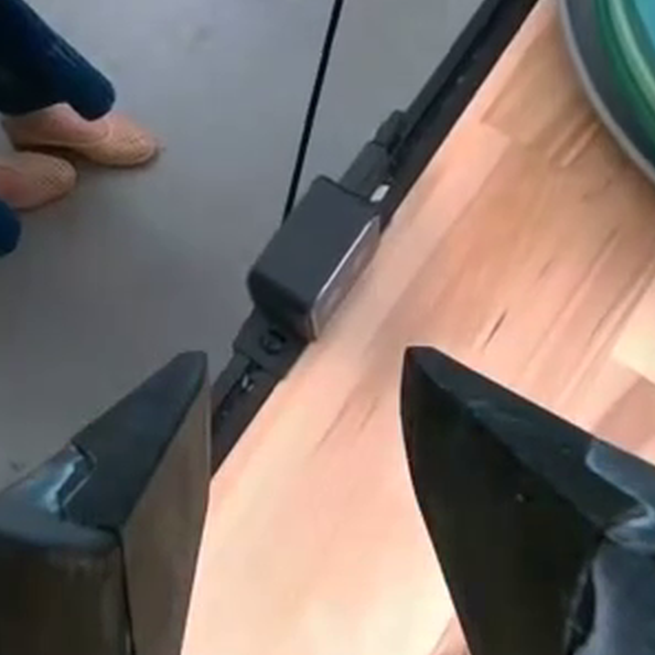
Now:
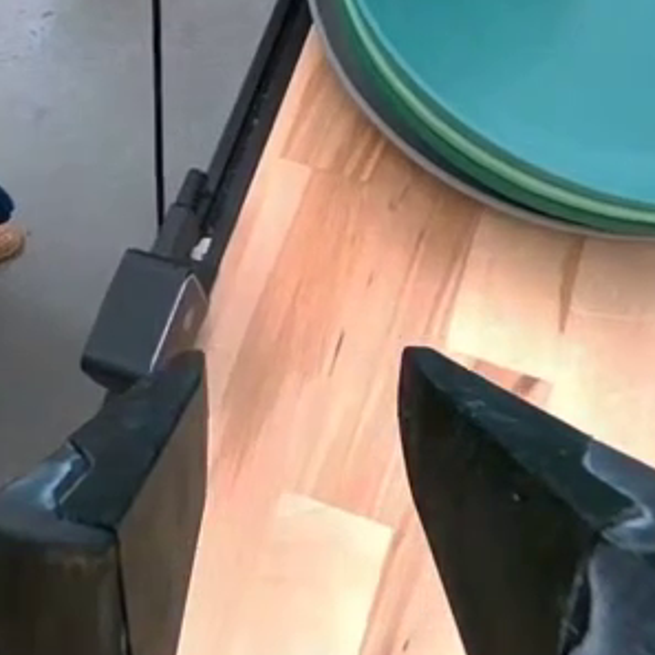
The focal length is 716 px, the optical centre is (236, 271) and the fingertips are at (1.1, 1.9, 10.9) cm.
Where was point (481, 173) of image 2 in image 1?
out of view
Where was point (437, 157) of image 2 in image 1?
[654, 153]
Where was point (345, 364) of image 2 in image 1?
[499, 346]
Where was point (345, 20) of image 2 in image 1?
out of view
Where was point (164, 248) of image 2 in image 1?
[352, 183]
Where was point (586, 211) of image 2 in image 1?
out of view
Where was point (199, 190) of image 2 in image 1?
[397, 134]
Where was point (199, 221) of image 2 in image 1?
[387, 166]
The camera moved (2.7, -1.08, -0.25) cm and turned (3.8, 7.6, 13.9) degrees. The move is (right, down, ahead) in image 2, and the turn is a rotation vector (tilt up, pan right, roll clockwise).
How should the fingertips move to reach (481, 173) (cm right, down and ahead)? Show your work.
In image 1: out of view, so can't triangulate
Depth ≈ 28.1 cm
Right of the camera = (x − centre x) × depth / focal length = (481 − 236) × 28.1 / 716 = 9.6 cm
Down from the camera = (y − centre y) × depth / focal length = (173 − 271) × 28.1 / 716 = -3.8 cm
From the fingertips = (right, down, depth) − fingertips = (9.6, -3.8, 28.1) − (1.1, 1.9, 10.9) = (8.5, -5.7, 17.2) cm
Would closing now pinch that exact spot? no
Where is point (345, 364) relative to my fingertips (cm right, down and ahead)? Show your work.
In image 1: (499, 346)
Lens distortion: small
Corrected for the turn = (499, 346) rotated by (-3.8, -7.6, -13.9) degrees = (413, 338)
Parallax in x = 413 − 345 = 68 px
Pixels from centre = 413 − 236 = 177 px
Depth = (focal length × move right − pixels from centre × move ahead) / parallax = (716 × 2.7 − 177 × (-0.25)) / 68 = (1933.2 − (-44.25)) / 68 = 1977.45 / 68 = 29.1 cm
Right of the camera = (x − centre x) × depth / focal length = (345 − 236) × 29.1 / 716 = 4.4 cm
Down from the camera = (y − centre y) × depth / focal length = (364 − 271) × 29.1 / 716 = 3.8 cm
From the fingertips = (right, down, depth) − fingertips = (4.4, 3.8, 29.1) − (1.1, 1.9, 10.9) = (3.3, 1.9, 18.2) cm
Would closing now pinch that exact spot? no
